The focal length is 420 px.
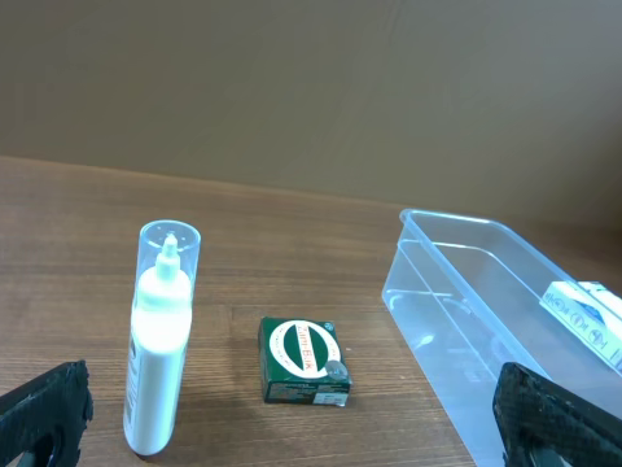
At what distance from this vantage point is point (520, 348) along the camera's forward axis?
10.00 inches

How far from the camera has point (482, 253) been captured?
18.13 inches

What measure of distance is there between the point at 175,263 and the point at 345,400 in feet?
0.59

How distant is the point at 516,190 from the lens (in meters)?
0.75

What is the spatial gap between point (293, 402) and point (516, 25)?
0.58m

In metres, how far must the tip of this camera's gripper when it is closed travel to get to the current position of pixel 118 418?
0.22

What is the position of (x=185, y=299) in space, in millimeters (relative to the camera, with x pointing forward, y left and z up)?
(210, 63, -33)

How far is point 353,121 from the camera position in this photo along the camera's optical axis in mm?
607

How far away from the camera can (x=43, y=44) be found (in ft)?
1.52

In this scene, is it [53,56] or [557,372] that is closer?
[557,372]

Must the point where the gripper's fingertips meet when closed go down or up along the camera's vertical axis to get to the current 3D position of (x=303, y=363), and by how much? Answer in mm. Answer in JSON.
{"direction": "down", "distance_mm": 61}

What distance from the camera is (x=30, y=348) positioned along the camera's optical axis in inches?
11.32

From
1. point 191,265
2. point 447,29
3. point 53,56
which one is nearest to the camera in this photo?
point 191,265

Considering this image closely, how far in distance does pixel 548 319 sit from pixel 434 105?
358mm

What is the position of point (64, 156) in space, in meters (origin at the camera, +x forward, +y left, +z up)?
(0.532, 0.321, 0.100)

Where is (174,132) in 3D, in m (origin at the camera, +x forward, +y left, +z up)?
(0.553, 0.182, 0.134)

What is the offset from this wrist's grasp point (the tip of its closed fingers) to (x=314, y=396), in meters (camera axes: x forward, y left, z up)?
(0.210, -0.007, -0.084)

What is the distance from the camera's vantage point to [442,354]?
0.34m

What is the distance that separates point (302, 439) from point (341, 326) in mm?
131

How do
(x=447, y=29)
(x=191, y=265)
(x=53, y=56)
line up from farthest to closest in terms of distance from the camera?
(x=447, y=29) > (x=53, y=56) > (x=191, y=265)

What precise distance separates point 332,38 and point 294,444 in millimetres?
470

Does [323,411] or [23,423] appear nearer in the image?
[23,423]

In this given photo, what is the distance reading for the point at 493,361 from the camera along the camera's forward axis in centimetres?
28.5

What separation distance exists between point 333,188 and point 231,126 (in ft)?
0.61

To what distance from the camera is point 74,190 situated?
1.595 feet

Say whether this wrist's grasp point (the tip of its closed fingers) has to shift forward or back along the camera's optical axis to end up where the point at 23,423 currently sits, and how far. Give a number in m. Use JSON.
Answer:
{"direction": "back", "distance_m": 0.024}

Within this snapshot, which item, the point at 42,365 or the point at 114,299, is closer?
the point at 42,365
